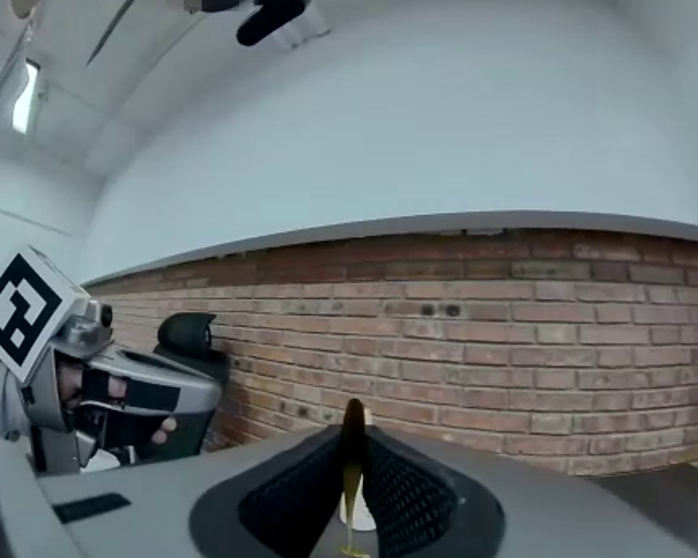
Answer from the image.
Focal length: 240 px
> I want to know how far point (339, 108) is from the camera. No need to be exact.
87 cm.
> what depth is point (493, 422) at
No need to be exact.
It's roughly 51 cm from the lens.
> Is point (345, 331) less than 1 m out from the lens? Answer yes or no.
Yes.
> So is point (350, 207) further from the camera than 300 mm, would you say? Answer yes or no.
Yes.
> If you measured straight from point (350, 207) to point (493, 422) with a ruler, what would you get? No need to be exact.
Just about 71 cm.
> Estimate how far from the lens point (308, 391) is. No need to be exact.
75 cm, roughly.
